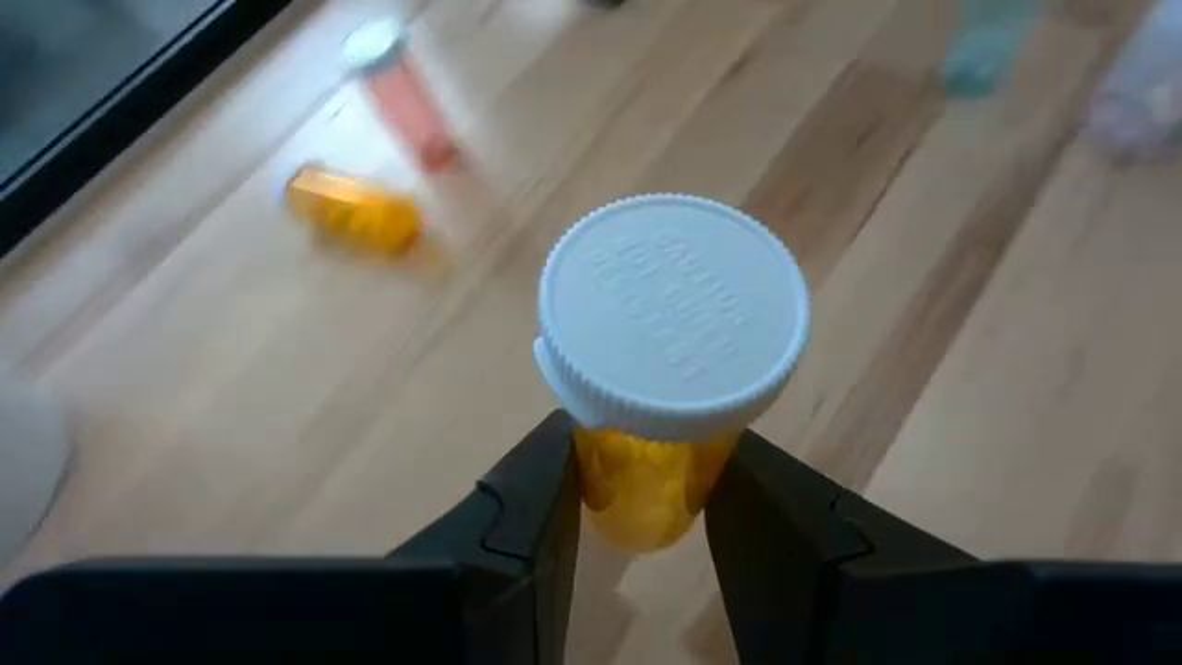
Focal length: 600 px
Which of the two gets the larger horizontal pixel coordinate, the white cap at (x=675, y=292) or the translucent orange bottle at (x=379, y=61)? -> the white cap
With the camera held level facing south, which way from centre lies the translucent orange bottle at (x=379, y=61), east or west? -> east
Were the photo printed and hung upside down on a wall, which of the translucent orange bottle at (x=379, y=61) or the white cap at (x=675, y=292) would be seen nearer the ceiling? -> the white cap
